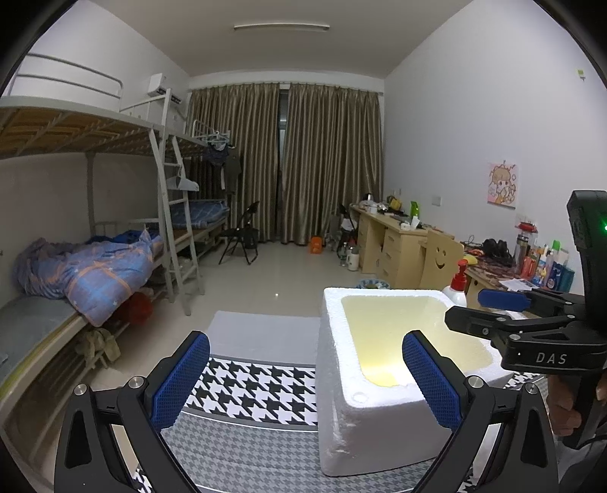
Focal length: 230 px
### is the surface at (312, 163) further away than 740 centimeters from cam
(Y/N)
N

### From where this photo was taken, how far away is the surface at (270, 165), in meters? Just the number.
3.487

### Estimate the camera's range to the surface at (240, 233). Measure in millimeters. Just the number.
3098

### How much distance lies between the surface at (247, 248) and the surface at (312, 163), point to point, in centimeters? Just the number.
167.2

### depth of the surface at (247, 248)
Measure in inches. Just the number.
133.2

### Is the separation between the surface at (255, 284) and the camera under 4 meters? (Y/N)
Y

